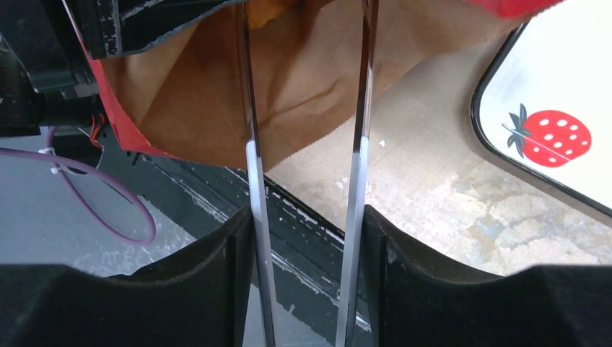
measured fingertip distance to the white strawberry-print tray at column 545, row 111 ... 22.1 cm
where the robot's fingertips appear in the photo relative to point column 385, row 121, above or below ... below
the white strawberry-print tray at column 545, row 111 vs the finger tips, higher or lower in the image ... higher
